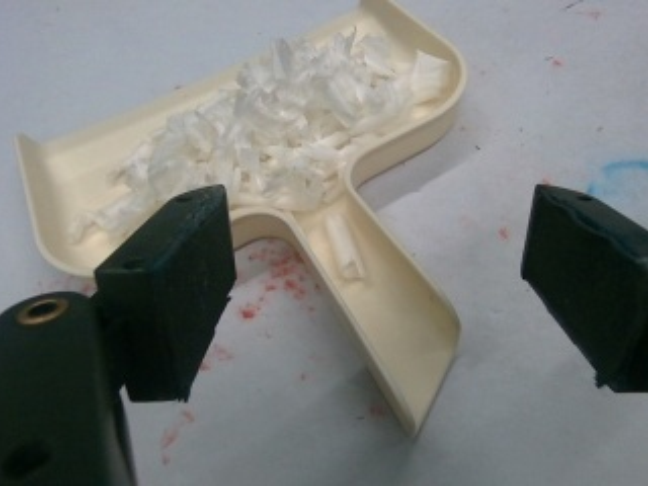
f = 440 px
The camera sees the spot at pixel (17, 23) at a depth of 27.7 cm.
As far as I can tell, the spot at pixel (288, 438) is 12.8 cm from the camera.
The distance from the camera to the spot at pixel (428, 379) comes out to 13.0 cm.
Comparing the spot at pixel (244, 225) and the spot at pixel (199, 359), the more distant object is the spot at pixel (244, 225).
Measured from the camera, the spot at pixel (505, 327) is 13.5 cm away.
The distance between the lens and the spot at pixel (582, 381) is 12.3 cm.
